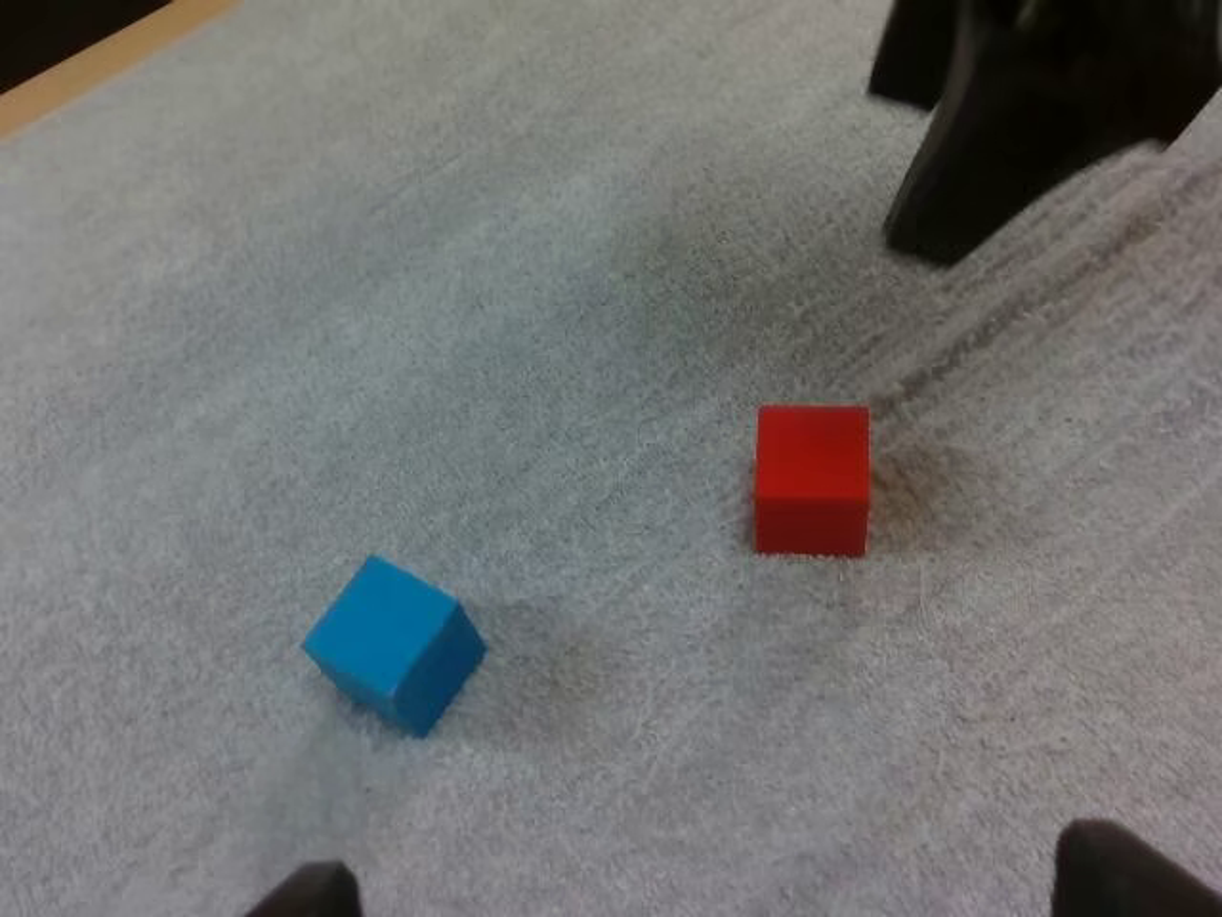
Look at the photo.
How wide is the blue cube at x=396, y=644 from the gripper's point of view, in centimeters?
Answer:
4.0 centimeters, roughly.
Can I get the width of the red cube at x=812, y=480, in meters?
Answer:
About 0.029 meters, judging by the image.
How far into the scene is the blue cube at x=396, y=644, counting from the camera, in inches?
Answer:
Around 11.3 inches.
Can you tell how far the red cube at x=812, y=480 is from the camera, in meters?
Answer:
Estimated at 0.294 meters.
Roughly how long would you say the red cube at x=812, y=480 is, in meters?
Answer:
Roughly 0.042 meters.
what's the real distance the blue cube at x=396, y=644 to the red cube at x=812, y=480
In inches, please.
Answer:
Just about 4.4 inches.
